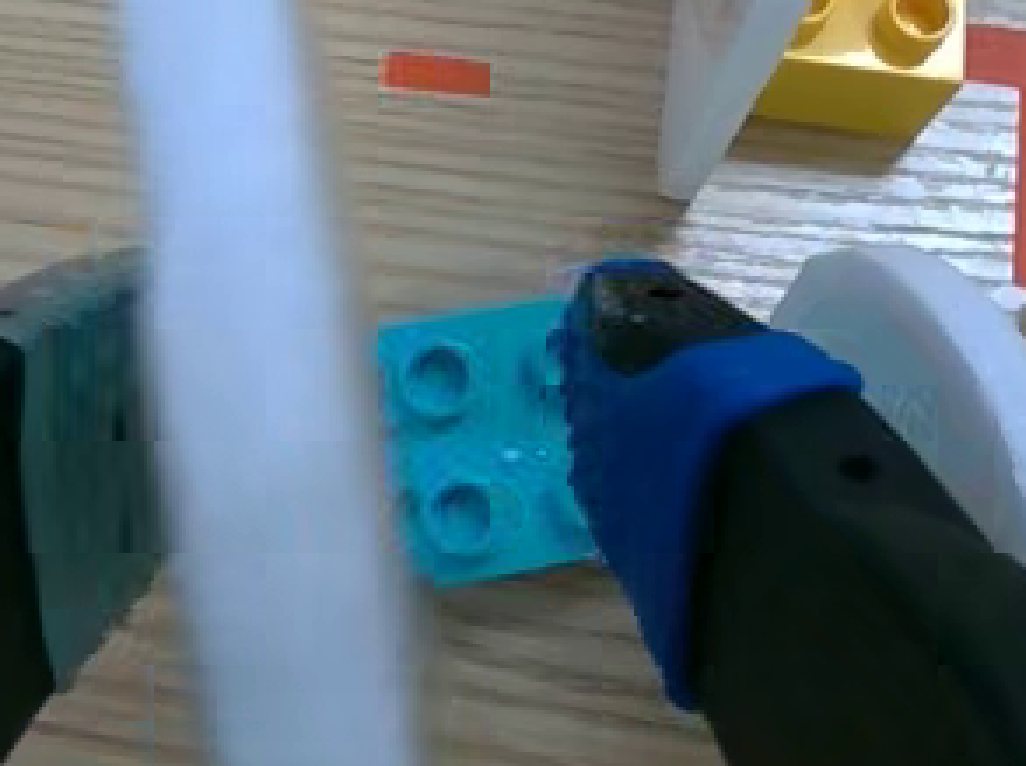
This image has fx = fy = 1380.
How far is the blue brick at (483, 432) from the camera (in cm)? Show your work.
Physical size ≈ 3.2 cm
Edge pixels: (468, 312), (503, 576)
Size in pixels = sqrt((503 - 468)^2 + (576 - 312)^2) = 266 px
Depth = focal length * physical size / size in pixels = 1380 * 3.2 / 266 = 16.6 cm
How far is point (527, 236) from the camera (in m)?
0.202
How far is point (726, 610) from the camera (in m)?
0.099
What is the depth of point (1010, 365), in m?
0.103
